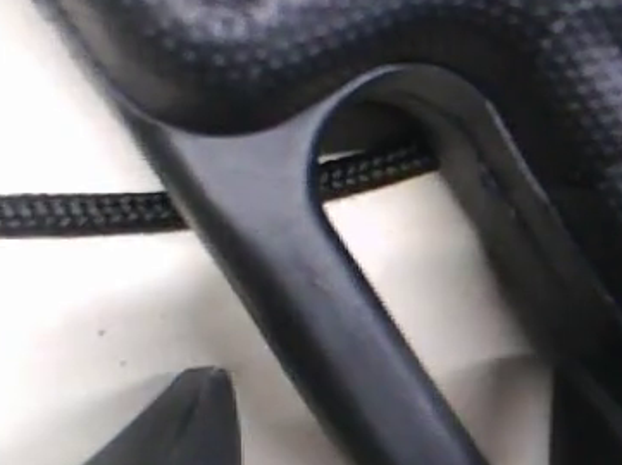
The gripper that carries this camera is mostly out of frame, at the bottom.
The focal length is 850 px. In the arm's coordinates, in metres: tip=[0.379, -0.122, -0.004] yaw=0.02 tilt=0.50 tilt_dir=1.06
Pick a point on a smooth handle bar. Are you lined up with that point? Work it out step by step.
Smooth handle bar: at (355, 379)
Going straight down, the gripper lands at: (399, 462)
Offset right in the picture: about -0.013 m
Offset up in the picture: about 0.014 m
Picture right, in the arm's axes = (cos(yaw), sin(yaw)) = (cos(0.02), sin(0.02)) = (1.000, 0.020)
Picture up, in the arm's axes = (-sin(yaw), cos(yaw)) = (-0.020, 1.000)
Move = offset right * picture right + offset up * picture up = -0.013 * (1.000, 0.020) + 0.014 * (-0.020, 1.000) = (-0.013, 0.014) m
New position = tip + move = (0.379, -0.122) + (-0.013, 0.014) = (0.366, -0.108) m
Distance to move = sqrt((-0.013)^2 + 0.014^2) = 0.019 m
Lined up (within 0.02 m)? 0.019 < 0.02, so yes
